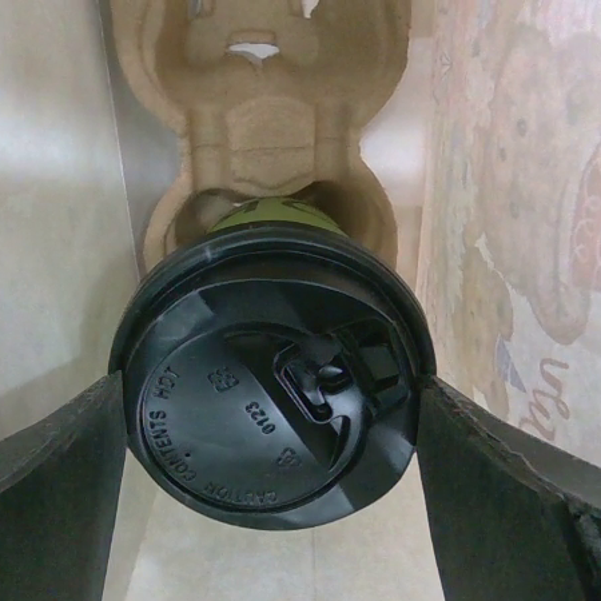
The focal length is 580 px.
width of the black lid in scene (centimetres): 7.4
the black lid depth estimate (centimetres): 13.4
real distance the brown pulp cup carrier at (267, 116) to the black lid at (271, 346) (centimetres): 10.4
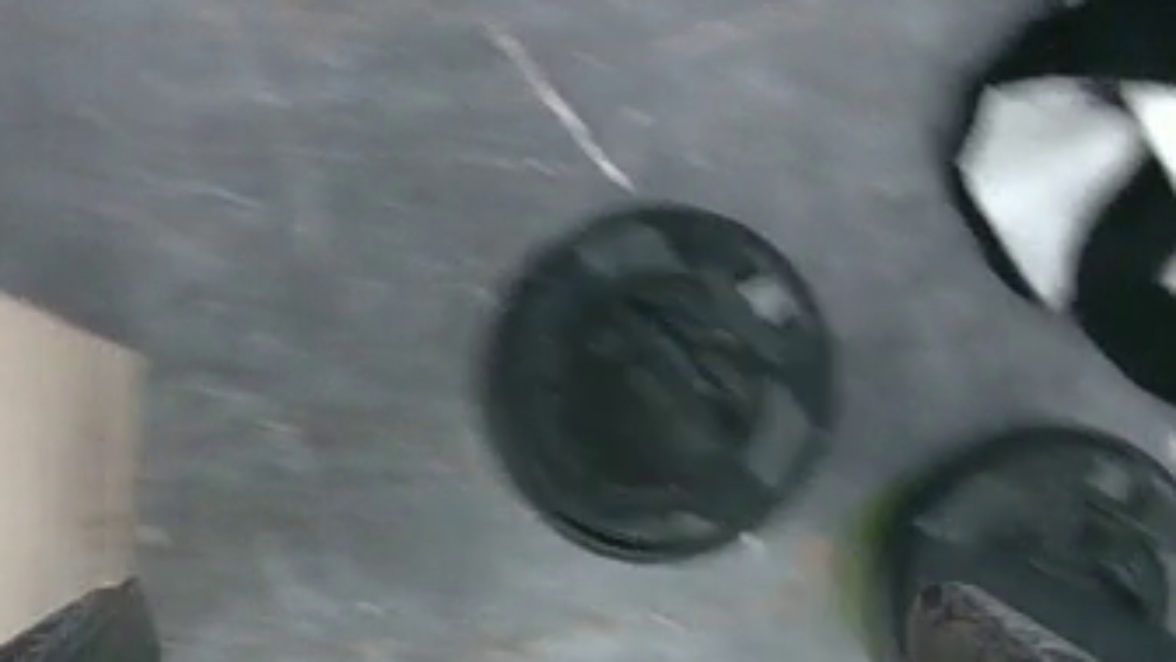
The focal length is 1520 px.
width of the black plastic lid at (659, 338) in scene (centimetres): 8.6
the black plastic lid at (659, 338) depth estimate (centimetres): 37.0
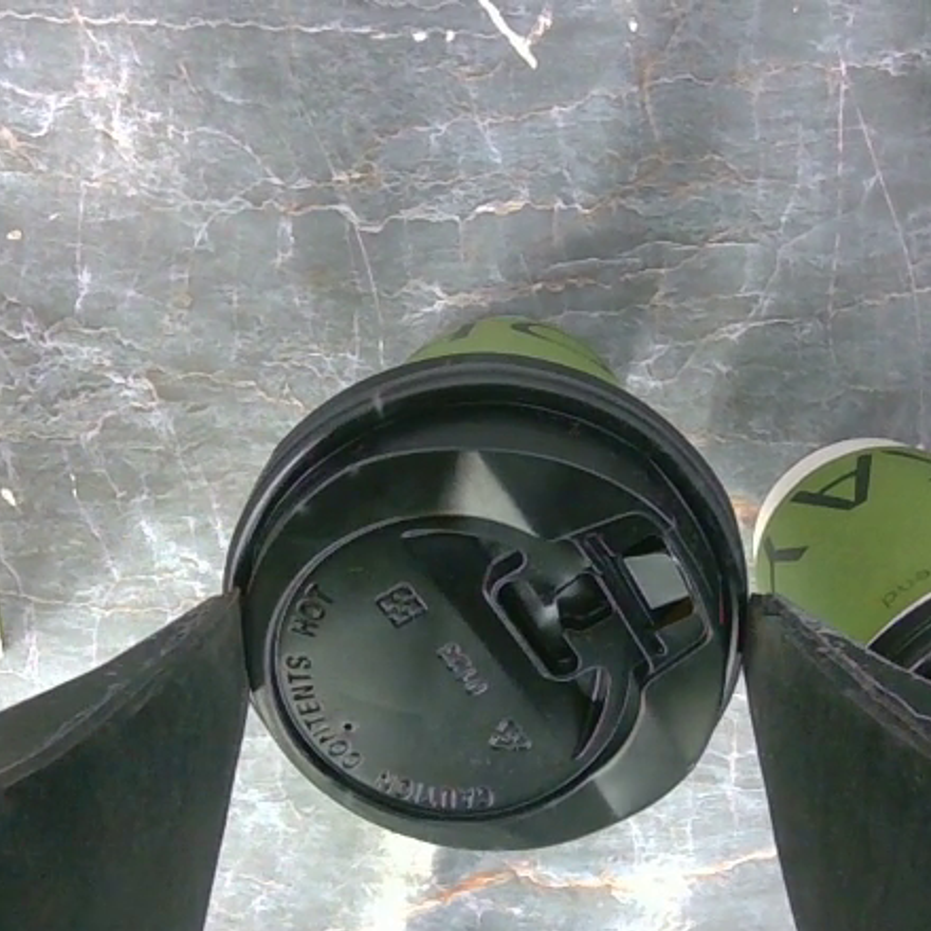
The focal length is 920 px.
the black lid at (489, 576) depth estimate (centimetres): 13.8
